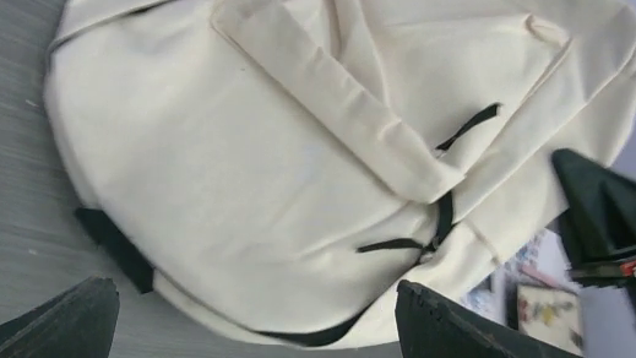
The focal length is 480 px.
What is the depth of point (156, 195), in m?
0.295
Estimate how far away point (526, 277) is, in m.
0.698
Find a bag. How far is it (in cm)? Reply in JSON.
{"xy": [315, 118], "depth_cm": 33.0}
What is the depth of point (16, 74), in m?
0.315
